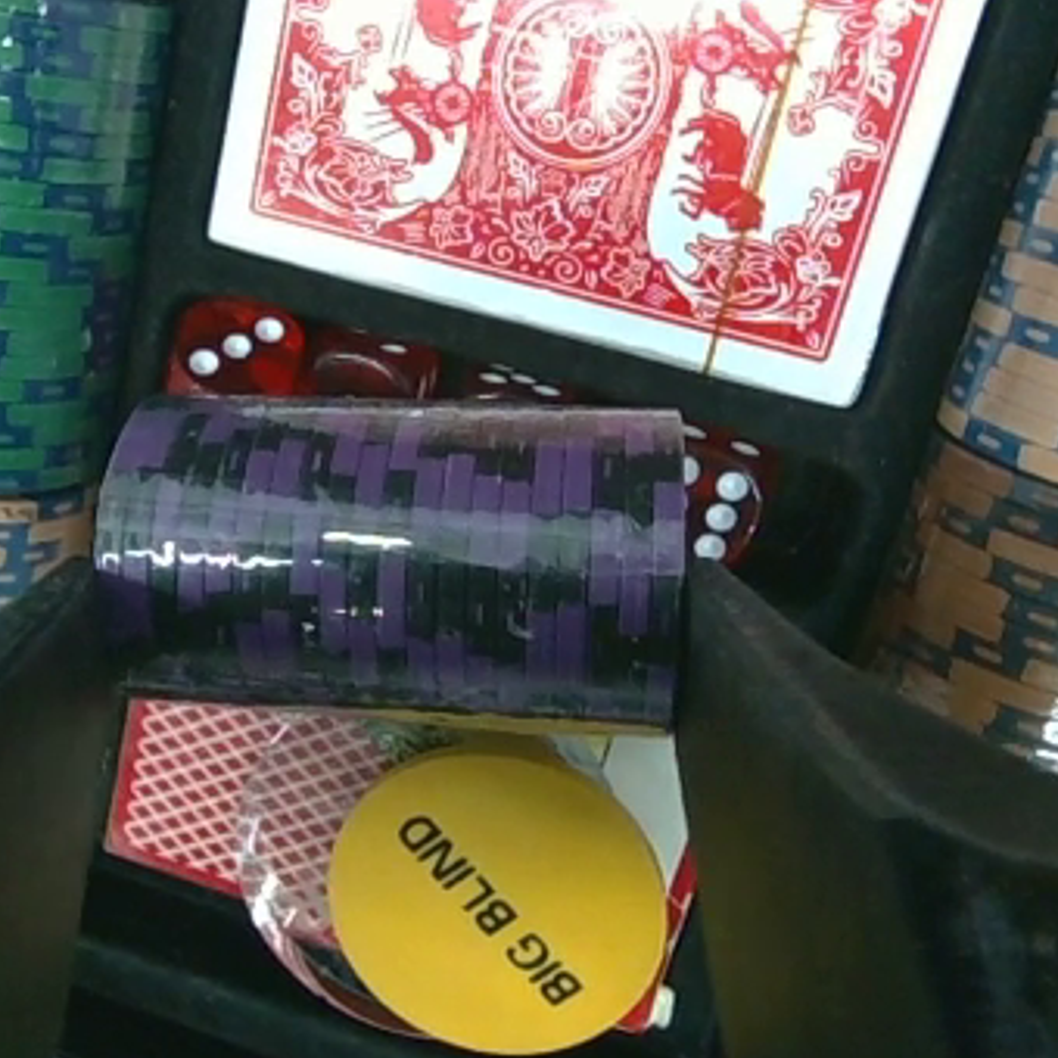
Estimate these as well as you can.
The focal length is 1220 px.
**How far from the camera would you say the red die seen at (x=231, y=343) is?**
around 17.0 centimetres

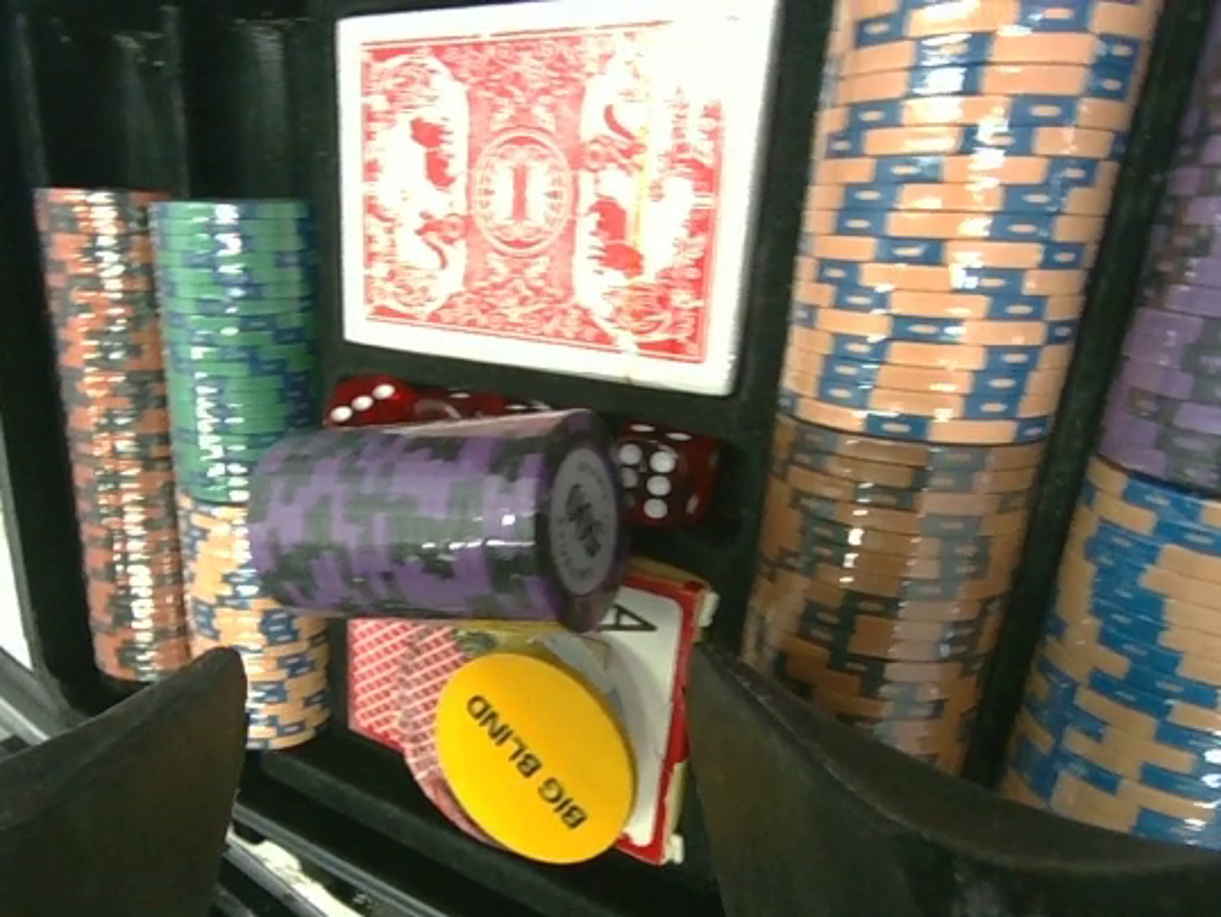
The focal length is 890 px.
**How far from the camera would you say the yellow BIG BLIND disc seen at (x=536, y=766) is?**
around 18.6 centimetres

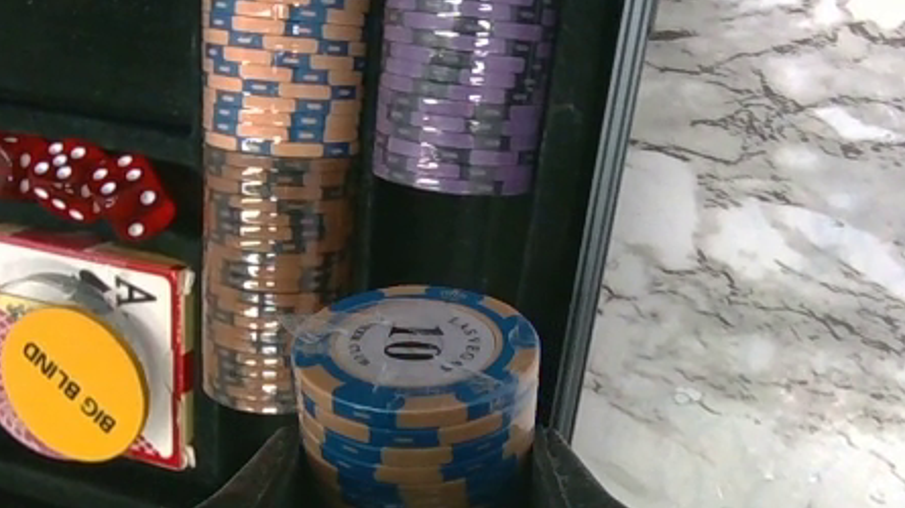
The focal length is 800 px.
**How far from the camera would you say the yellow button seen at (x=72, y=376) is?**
around 22.8 centimetres

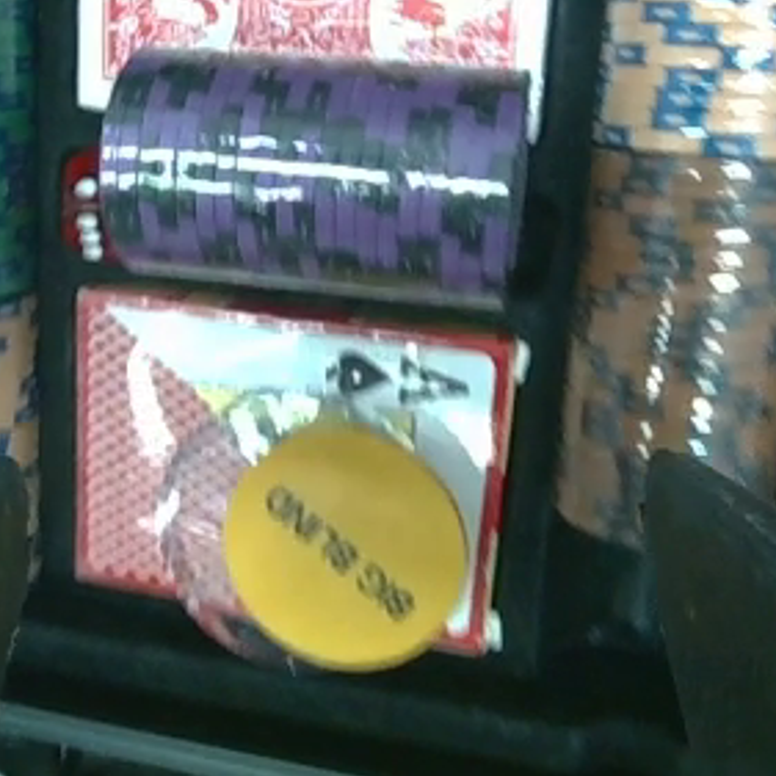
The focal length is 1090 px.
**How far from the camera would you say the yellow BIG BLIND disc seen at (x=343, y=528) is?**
around 20.6 centimetres

